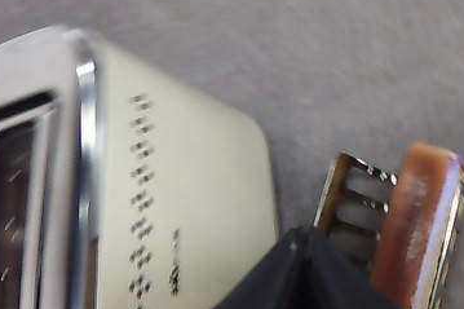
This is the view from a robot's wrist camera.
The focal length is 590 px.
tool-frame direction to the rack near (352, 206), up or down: down
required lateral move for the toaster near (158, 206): left
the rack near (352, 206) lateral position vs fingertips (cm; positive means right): +3
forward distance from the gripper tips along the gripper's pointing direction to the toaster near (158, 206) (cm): 16
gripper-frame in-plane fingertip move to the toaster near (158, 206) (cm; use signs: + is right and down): -7, +7
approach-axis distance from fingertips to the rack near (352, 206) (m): 0.22
